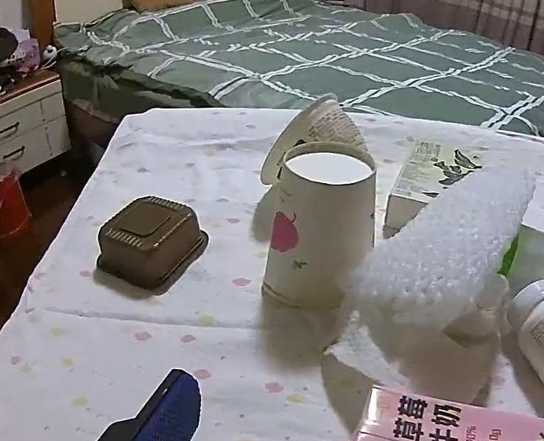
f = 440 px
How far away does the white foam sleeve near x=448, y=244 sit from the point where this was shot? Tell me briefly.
8.4 inches from the camera.
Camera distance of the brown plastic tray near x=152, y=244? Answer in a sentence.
The brown plastic tray near x=152, y=244 sits about 10.9 inches away.
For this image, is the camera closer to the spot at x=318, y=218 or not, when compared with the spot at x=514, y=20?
yep
